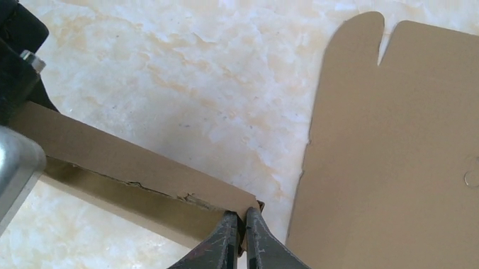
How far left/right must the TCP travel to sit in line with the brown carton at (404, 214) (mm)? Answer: 160 right
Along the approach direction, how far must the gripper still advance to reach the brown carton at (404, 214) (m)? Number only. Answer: 0.09
